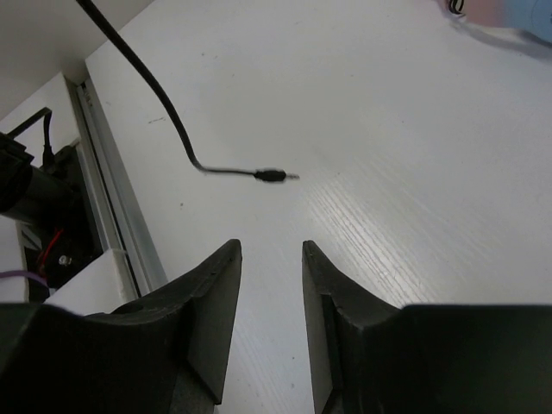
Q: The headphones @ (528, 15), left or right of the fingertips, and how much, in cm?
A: 18.6 right
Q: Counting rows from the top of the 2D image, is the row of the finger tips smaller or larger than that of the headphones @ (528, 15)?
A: larger
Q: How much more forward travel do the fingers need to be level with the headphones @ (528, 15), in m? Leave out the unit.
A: 0.188
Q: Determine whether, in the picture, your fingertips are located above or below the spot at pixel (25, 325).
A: above
